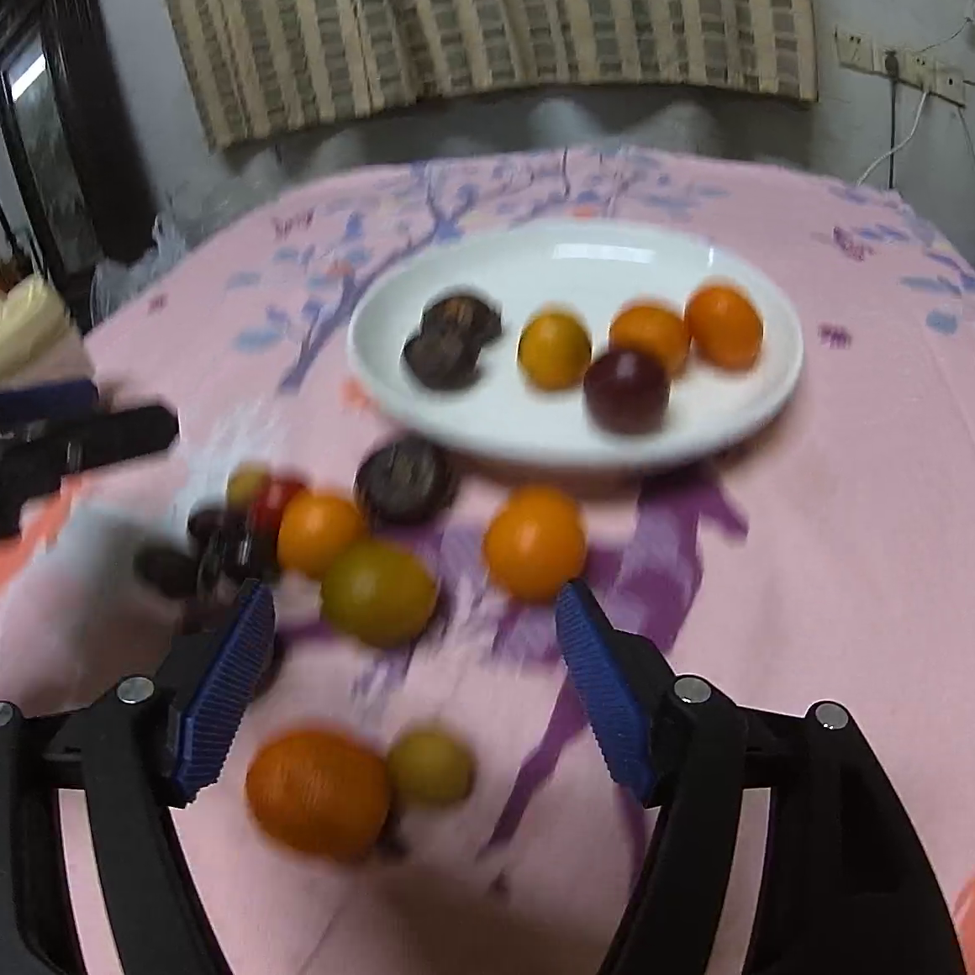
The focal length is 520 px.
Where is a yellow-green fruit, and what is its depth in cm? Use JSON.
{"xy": [378, 593], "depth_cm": 16.7}
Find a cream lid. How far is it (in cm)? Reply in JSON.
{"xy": [23, 329], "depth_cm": 28.1}
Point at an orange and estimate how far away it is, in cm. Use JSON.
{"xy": [318, 791], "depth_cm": 11.6}
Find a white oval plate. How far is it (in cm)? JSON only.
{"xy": [582, 253], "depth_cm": 34.6}
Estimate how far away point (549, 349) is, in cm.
24.0
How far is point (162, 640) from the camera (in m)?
0.200
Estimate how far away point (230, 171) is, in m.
1.265
